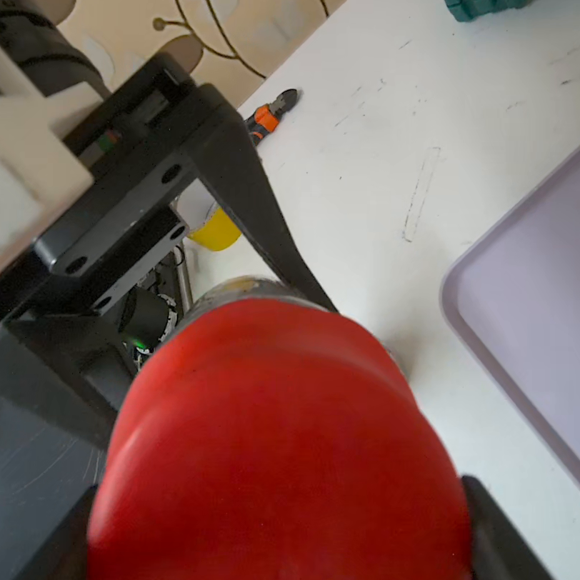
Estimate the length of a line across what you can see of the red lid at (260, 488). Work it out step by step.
Real size ~ 5.8 cm
Endpoints: (100, 488), (461, 488)
Apparent size = 461 - 100 = 361 px
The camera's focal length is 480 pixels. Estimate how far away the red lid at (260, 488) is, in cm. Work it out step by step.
Distance = focal length * real size / apparent size = 480 * 5.8 / 361 = 7.7 cm
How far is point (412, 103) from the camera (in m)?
0.475
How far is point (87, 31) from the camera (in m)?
0.646
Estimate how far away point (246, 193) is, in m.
0.141
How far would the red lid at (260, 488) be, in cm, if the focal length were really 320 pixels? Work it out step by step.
Distance = focal length * real size / apparent size = 320 * 5.8 / 361 = 5.1 cm
